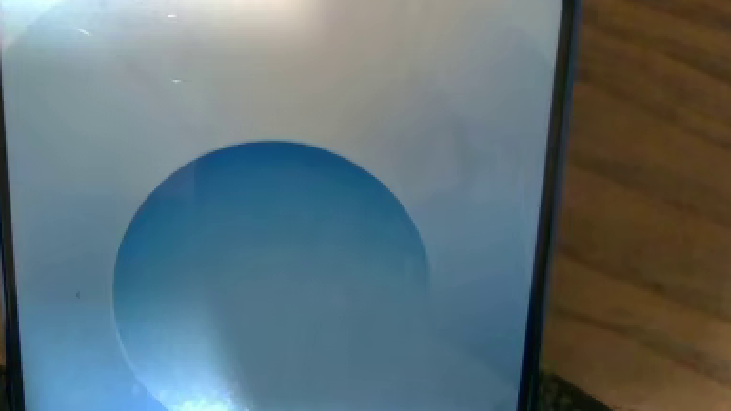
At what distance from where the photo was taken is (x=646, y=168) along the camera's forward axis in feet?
0.32

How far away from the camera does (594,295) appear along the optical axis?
0.334 ft

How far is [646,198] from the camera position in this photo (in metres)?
0.10

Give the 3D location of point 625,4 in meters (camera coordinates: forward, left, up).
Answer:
(0.092, -0.036, 0.028)

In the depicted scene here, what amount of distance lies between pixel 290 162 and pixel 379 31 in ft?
0.07

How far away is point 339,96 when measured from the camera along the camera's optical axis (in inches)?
3.08

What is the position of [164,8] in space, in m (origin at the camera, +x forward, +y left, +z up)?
(0.073, 0.025, 0.024)

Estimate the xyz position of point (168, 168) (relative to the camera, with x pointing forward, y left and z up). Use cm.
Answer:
(7.7, 2.5, 0.5)

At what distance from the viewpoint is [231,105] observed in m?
0.08

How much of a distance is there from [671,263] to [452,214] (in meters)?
0.04

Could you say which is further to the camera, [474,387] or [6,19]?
[474,387]

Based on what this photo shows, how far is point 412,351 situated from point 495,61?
40 millimetres

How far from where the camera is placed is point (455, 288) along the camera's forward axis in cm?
8.7

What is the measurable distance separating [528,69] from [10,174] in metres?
0.07

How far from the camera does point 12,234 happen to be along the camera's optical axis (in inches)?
3.01

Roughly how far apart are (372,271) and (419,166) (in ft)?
0.05

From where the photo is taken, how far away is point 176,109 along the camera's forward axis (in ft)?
0.25

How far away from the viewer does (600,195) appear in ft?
0.32
